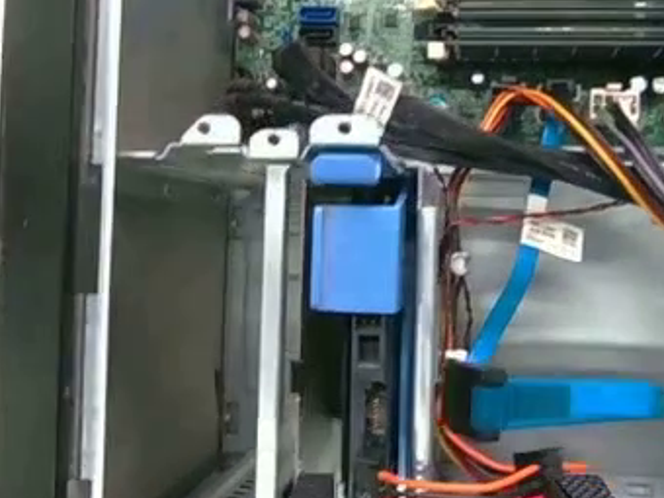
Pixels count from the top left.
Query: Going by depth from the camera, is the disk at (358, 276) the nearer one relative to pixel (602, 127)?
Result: yes
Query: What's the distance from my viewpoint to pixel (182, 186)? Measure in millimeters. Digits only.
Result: 296
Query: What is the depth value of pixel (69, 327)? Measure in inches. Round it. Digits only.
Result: 8
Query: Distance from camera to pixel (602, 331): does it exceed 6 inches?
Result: yes
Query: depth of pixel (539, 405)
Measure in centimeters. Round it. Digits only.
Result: 15
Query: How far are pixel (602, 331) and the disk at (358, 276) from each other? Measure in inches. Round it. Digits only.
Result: 7
